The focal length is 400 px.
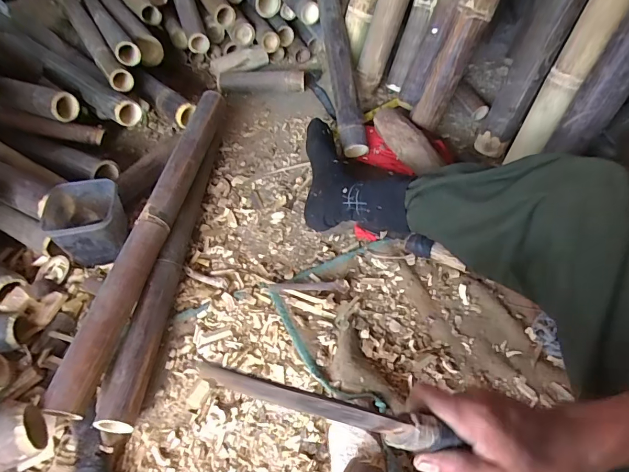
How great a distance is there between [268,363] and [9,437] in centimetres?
32.3

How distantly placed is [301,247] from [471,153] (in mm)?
426

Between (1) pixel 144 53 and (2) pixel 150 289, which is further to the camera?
(1) pixel 144 53

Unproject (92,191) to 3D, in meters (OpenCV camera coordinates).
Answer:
(-0.396, -0.080, 0.709)

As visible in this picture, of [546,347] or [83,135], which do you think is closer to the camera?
[546,347]

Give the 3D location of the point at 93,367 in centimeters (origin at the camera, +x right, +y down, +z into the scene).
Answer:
(-29.7, 17.6, 53.4)

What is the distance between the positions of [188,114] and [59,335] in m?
0.51

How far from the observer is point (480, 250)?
0.56 metres

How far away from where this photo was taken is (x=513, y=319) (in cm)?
63.1

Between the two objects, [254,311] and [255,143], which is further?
[255,143]

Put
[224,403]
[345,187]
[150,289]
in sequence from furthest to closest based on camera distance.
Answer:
[345,187] > [150,289] > [224,403]

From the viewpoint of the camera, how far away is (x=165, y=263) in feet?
2.20

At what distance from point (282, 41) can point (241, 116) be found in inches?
11.36

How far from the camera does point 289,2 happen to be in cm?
103.5

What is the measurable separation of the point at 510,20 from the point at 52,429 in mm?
1447

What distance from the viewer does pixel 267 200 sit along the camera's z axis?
2.697 ft

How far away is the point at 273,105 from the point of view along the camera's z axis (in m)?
1.01

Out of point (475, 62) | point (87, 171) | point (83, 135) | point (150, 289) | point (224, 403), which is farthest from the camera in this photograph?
point (475, 62)

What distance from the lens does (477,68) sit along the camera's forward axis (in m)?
1.04

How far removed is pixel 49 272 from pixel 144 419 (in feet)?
1.12

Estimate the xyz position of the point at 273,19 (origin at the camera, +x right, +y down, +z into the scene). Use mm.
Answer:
(-115, -606, 1110)

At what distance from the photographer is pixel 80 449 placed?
53.0cm

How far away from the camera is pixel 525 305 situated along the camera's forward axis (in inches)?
25.26
